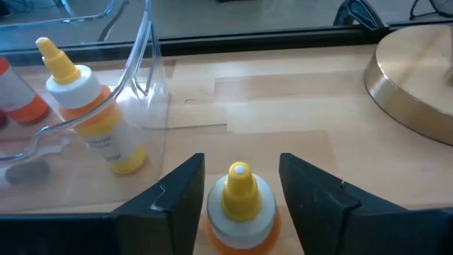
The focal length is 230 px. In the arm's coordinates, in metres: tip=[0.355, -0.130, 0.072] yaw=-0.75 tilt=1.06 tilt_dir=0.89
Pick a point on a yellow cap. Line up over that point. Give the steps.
Yellow cap: pixel (65, 71)
Going straight down, the gripper lands at: (254, 223)
Gap right in the picture ≈ -0.101 m
Gap up in the picture ≈ 0.053 m
Picture right, in the arm's axes = (cos(yaw), sin(yaw)) = (cos(-0.75), sin(-0.75)) = (0.732, -0.682)
Picture up, in the arm's axes = (-sin(yaw), cos(yaw)) = (0.682, 0.732)
Move = gap right * picture right + gap up * picture up = -0.101 * (0.732, -0.682) + 0.053 * (0.682, 0.732) = (-0.038, 0.108) m
New position = tip + move = (0.355, -0.130) + (-0.038, 0.108) = (0.317, -0.022) m
Length of the move = sqrt((-0.038)^2 + 0.108^2) = 0.114 m
Lined up before the move (within 0.02 m)? 0.114 >= 0.02, so no
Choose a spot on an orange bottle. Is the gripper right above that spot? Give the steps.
Orange bottle: pixel (24, 106)
Going straight down, the gripper lands at: (254, 223)
Gap right in the picture ≈ -0.227 m
Gap up in the picture ≈ 0.111 m
Picture right, in the arm's axes = (cos(yaw), sin(yaw)) = (cos(-0.75), sin(-0.75)) = (0.732, -0.682)
Picture up, in the arm's axes = (-sin(yaw), cos(yaw)) = (0.682, 0.732)
Move = gap right * picture right + gap up * picture up = -0.227 * (0.732, -0.682) + 0.111 * (0.682, 0.732) = (-0.090, 0.236) m
New position = tip + move = (0.355, -0.130) + (-0.090, 0.236) = (0.265, 0.106) m
Length of the move = sqrt((-0.090)^2 + 0.236^2) = 0.253 m
Lined up (within 0.02 m)? 0.253 >= 0.02, so no
